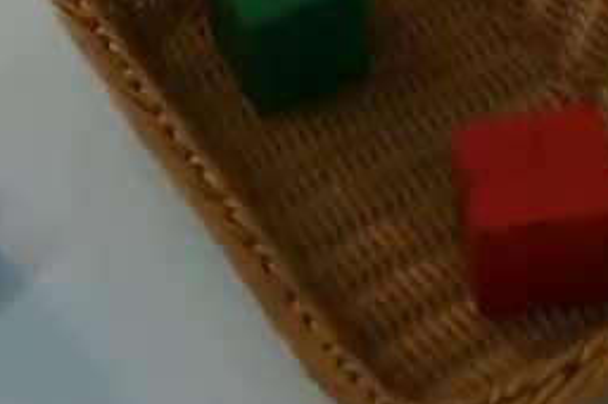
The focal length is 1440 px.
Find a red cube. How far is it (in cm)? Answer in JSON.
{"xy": [537, 177], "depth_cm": 47.1}
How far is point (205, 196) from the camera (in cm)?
48.4
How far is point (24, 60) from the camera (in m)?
0.62
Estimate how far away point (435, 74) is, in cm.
57.8
